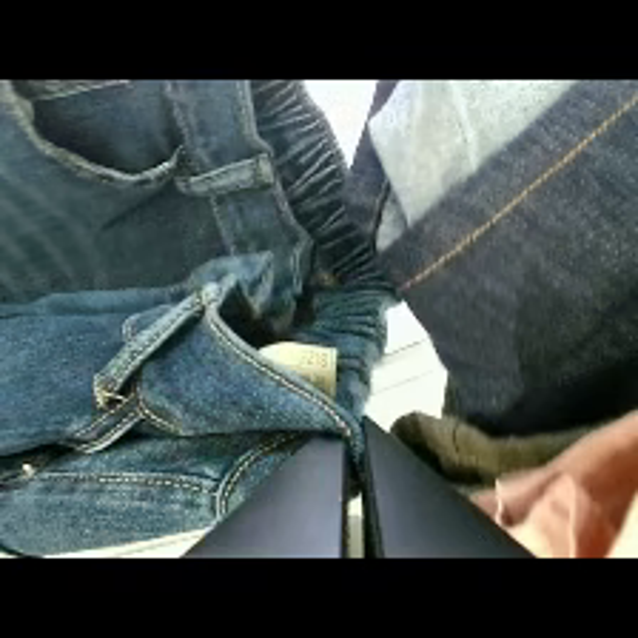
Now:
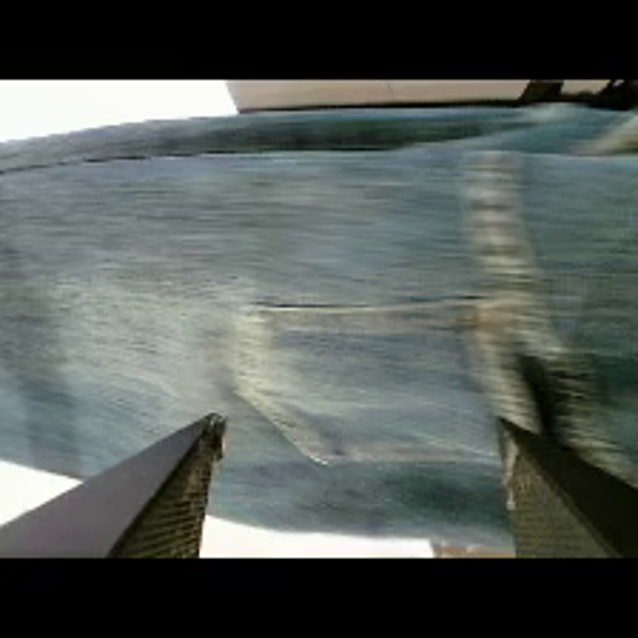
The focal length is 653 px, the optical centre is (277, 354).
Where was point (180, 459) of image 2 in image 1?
on the gripper
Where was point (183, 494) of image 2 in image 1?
on the gripper
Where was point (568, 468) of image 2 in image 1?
on the gripper
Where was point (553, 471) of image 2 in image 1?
on the gripper
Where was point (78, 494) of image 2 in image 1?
on the gripper
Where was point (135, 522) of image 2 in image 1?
on the gripper
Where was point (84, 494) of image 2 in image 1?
on the gripper
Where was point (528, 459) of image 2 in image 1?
on the gripper
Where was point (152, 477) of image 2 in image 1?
on the gripper
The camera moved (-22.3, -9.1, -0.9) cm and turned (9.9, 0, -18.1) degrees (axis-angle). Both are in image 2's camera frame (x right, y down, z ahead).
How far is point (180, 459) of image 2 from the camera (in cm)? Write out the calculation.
In image 1: it moves with the camera, so can't triangulate
Depth ~ 14.1 cm
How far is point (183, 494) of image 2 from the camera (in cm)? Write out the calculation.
In image 1: it moves with the camera, so can't triangulate
Depth ~ 14.4 cm
